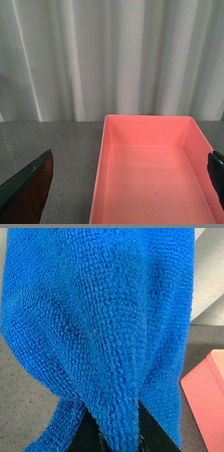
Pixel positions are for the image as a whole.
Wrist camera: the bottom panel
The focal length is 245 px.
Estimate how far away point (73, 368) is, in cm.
8.2
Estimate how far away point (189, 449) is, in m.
0.411
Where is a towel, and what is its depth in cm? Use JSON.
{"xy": [95, 318], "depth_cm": 7.9}
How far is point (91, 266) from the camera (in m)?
0.085
